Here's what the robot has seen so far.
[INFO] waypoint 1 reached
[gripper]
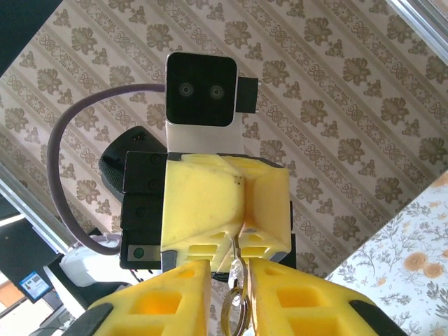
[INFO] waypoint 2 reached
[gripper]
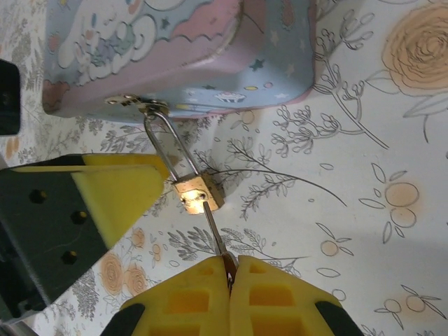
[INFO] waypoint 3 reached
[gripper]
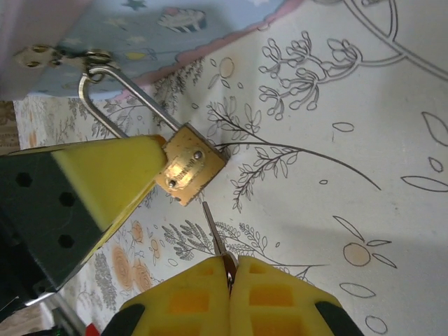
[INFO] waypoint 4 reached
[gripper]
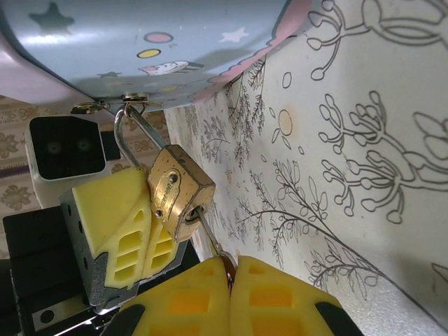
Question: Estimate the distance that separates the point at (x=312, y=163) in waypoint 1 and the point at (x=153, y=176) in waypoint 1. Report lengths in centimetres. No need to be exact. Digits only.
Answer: 59

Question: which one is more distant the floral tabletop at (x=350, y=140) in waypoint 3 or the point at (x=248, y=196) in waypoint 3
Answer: point at (x=248, y=196) in waypoint 3

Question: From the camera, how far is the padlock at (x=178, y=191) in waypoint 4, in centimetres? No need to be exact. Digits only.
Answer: 10

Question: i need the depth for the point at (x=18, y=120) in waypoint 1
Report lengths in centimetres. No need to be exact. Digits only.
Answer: 73

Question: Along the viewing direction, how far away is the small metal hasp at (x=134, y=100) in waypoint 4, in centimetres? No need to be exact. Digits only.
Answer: 12

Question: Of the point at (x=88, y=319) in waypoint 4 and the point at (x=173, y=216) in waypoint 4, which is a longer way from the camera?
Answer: point at (x=88, y=319) in waypoint 4

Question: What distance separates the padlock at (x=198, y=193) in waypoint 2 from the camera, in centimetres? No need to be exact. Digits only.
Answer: 17

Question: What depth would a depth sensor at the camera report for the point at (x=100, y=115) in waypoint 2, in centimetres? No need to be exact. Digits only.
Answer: 19

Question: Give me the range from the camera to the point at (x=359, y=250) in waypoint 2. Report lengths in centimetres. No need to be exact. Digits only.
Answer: 13

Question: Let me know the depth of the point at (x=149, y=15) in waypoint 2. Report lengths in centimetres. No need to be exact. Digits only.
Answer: 12

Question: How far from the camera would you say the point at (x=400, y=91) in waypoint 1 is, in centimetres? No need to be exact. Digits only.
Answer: 66

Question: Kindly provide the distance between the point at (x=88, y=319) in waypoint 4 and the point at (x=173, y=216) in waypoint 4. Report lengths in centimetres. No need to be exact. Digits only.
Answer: 10

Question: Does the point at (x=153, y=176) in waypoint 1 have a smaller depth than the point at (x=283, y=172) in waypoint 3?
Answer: Nope

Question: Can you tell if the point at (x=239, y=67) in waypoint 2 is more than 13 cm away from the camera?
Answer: Nope

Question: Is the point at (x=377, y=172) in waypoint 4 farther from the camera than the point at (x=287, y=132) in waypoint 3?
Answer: Nope

